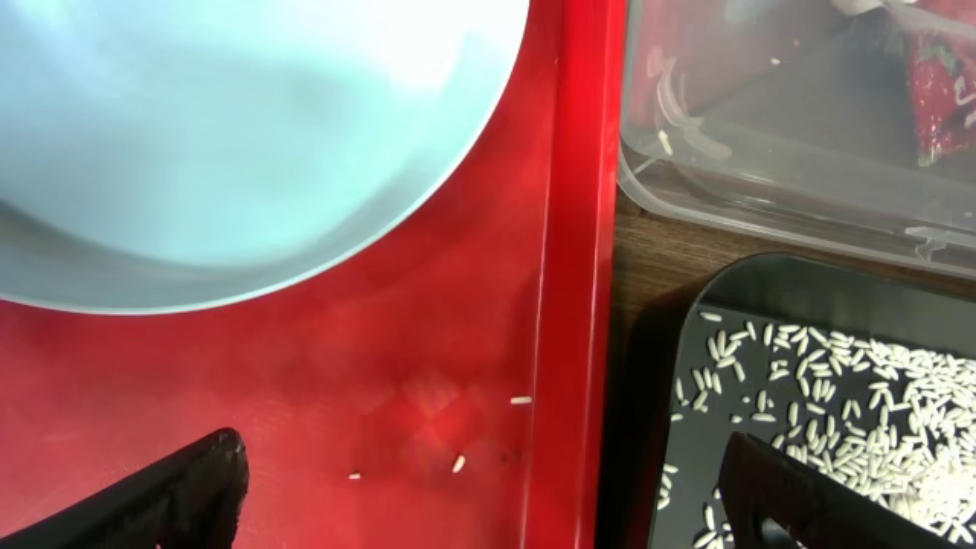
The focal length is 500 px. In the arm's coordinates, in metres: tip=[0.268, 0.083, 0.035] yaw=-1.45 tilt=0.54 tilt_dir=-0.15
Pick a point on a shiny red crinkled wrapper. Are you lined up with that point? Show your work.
Shiny red crinkled wrapper: at (940, 48)
Going straight down, the gripper lands at: (457, 409)
Gap right in the image ≈ 0.166 m
Gap up in the image ≈ 0.120 m
Image right, in the arm's axes = (cos(yaw), sin(yaw)) = (cos(-1.45), sin(-1.45)) = (0.121, -0.993)
Image up, in the arm's axes = (-sin(yaw), cos(yaw)) = (0.993, 0.121)
Move = gap right × image right + gap up × image up = 0.166 × (0.121, -0.993) + 0.120 × (0.993, 0.121) = (0.139, -0.150) m
Target = tip + move = (0.268, 0.083) + (0.139, -0.150) = (0.407, -0.067) m
Distance to move = √(0.139² + (-0.150)²) = 0.205 m
Lined up (within 0.02 m)? 0.205 ≥ 0.02, so no
